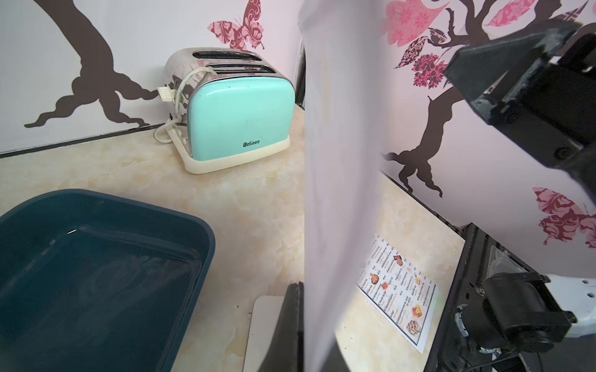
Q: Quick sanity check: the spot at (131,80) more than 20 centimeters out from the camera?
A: yes
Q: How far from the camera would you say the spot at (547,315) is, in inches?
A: roughly 10.9 inches
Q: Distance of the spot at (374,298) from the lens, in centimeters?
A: roughly 38.1 centimeters
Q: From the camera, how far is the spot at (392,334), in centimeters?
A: roughly 34.9 centimeters
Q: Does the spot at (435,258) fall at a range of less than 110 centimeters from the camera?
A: yes
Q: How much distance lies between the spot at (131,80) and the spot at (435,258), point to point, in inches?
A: roughly 31.6 inches
